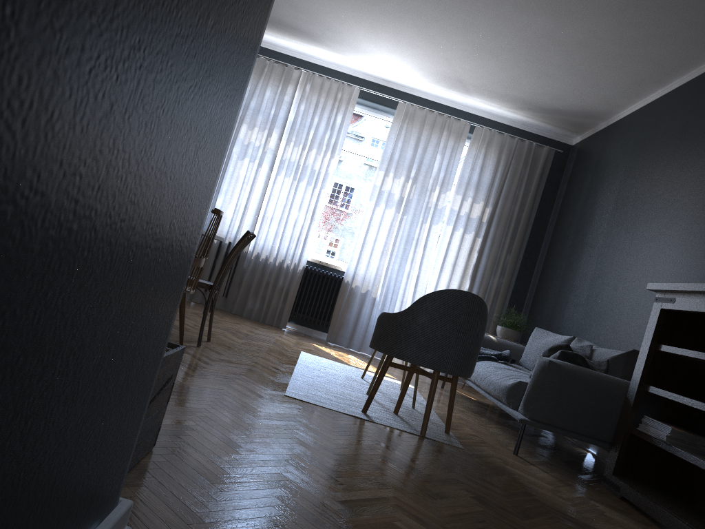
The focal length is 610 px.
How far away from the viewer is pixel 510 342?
562cm

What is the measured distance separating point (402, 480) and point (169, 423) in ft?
2.94

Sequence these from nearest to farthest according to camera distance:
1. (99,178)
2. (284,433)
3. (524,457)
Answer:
(99,178)
(284,433)
(524,457)

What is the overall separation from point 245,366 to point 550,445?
2210 mm

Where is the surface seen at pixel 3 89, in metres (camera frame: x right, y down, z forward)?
(-0.27, -0.14, 0.47)

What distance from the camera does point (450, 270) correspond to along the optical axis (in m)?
6.74

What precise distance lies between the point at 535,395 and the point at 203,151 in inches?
114

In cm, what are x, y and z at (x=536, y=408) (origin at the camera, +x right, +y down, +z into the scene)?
(106, 77, 351)

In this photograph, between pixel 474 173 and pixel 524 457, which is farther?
pixel 474 173

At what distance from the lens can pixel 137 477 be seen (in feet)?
5.31

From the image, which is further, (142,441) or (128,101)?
(142,441)

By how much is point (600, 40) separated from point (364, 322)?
11.5 ft

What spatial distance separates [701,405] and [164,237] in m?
2.73

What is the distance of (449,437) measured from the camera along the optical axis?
3445 mm

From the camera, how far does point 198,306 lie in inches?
248

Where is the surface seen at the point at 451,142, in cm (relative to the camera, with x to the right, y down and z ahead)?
(110, -146, 678)

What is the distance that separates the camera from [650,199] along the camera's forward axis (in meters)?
4.77

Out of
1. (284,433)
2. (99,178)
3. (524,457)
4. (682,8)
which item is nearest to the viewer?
(99,178)

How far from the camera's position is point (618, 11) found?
4.19 metres

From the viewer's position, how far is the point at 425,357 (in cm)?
326

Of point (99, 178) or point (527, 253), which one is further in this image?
point (527, 253)

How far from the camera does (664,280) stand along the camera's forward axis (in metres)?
4.21

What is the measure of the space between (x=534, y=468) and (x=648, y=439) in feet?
1.97
